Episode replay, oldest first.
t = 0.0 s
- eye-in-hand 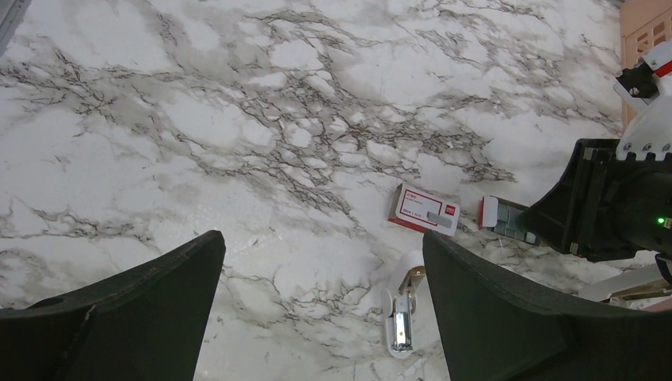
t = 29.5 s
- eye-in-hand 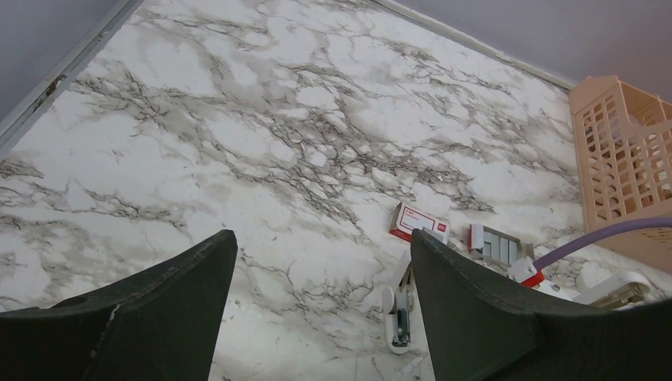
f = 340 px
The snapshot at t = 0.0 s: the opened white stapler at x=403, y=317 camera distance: 317 millimeters
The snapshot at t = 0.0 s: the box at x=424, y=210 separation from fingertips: 224 millimeters
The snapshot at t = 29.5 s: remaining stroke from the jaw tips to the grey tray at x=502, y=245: 151 millimeters
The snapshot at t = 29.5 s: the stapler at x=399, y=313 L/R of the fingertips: Right
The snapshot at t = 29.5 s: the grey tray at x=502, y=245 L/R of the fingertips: Right
